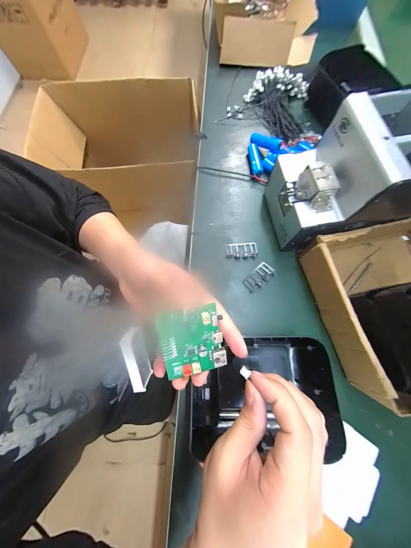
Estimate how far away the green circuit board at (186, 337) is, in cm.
13.3
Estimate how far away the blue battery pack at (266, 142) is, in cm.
34.0
